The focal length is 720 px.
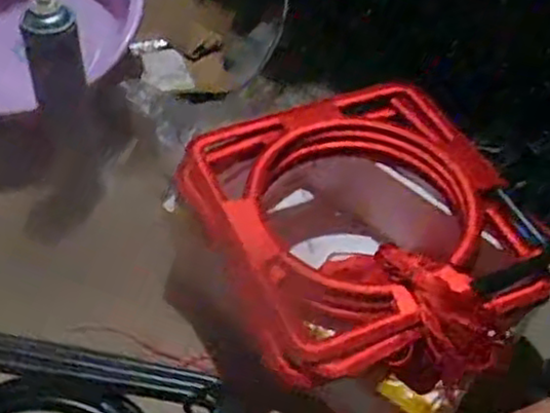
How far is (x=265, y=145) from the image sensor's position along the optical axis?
3.065 ft

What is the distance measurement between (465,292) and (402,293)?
0.07 meters

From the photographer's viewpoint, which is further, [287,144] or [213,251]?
[287,144]

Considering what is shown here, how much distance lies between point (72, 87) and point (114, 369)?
16.50 inches

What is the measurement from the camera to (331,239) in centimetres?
101.2

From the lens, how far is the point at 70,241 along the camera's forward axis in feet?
3.51

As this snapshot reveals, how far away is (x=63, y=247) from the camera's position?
1.07m

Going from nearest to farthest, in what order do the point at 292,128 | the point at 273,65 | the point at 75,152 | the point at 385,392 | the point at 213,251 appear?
the point at 385,392, the point at 213,251, the point at 292,128, the point at 75,152, the point at 273,65

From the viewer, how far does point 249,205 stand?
0.82m

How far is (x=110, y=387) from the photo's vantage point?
0.74m

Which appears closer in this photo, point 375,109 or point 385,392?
point 385,392

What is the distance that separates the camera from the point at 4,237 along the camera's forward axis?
1.03 metres

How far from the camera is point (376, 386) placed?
0.74 meters

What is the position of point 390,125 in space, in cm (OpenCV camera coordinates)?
(15.1, -10.6, 94.7)

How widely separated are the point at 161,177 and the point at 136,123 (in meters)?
0.09

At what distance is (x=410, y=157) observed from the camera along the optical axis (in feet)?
3.06

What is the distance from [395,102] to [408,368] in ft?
1.27

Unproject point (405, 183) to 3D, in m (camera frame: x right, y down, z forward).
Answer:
(0.172, -0.030, 0.948)

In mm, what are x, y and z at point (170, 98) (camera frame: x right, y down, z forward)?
(-158, -164, 1099)

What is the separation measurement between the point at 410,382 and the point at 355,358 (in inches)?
2.44

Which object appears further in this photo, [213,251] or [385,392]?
[213,251]

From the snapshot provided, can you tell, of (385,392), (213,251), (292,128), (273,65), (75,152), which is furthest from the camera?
(273,65)

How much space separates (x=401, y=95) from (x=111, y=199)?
0.45m
